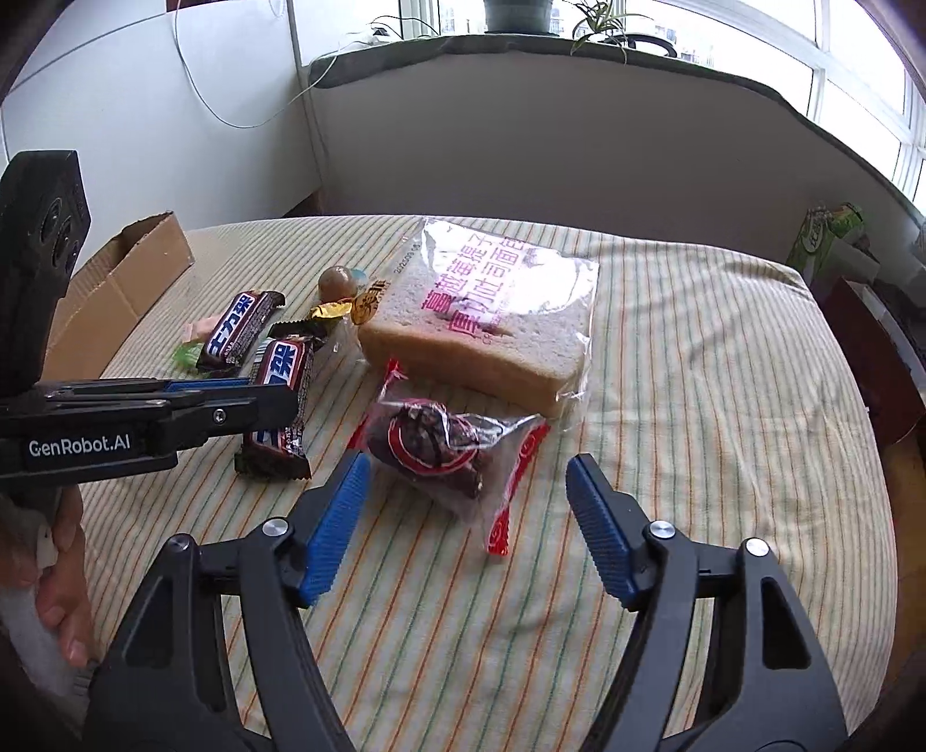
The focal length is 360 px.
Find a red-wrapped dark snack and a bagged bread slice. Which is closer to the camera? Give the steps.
Red-wrapped dark snack: pixel (467, 460), depth: about 11.8 cm
Bagged bread slice: pixel (493, 314), depth: about 15.1 cm
Comparison: 11.8 < 15.1
Closer: red-wrapped dark snack
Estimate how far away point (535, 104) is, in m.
0.489
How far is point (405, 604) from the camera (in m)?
0.105
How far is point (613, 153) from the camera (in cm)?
51.3
